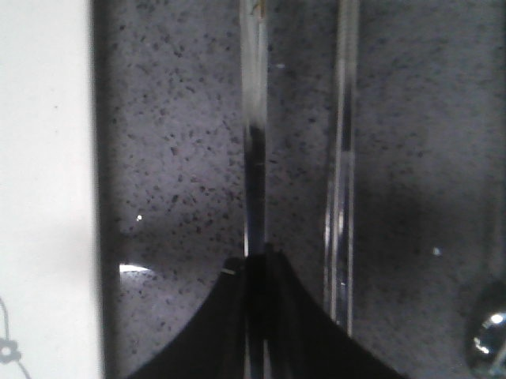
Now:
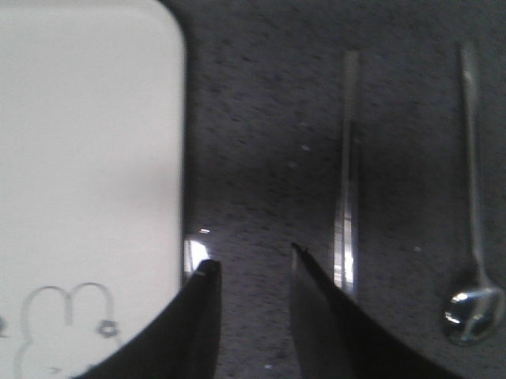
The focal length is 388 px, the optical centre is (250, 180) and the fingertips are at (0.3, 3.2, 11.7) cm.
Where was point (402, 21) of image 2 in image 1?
out of view
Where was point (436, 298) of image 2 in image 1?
[459, 319]
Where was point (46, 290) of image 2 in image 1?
out of view
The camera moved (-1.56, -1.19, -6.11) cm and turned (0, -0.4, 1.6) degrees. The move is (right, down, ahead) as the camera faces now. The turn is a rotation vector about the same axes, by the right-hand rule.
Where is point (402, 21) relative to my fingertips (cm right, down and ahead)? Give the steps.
Same point in image 1: out of view, so can't triangulate
Depth ≈ 22.2 cm
Right of the camera = (x - centre x) * depth / focal length = (402 - 250) * 22.2 / 388 = 8.7 cm
Down from the camera = (y - centre y) * depth / focal length = (21 - 180) * 22.2 / 388 = -9.1 cm
Offset = (right, down, depth) - fingertips = (8.7, -9.1, 22.2) - (0.3, 3.2, 11.7) = (8.4, -12.3, 10.5) cm
Between the fingers? no
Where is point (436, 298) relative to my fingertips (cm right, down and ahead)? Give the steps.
Same point in image 1: (459, 319)
Lens distortion: small
With the camera's turn undone = (459, 319) rotated by (0, 0.4, -1.6) degrees = (466, 314)
Disparity in x = 466 - 436 = 30 px
Pixels from centre = 466 - 250 = 216 px
Depth = (focal length * move right - pixels from centre * move ahead) / disparity = (388 * (-1.56) - 216 * (-6.11)) / 30 = (-605.28 - (-1319.76)) / 30 = 714.48 / 30 = 23.8 cm
Right of the camera ≈ 11.2 cm
Down from the camera ≈ 7.2 cm
Offset = (right, down, depth) - fingertips = (11.2, 7.2, 23.8) - (0.3, 3.2, 11.7) = (10.9, 4.0, 12.1) cm
Between the fingers? no
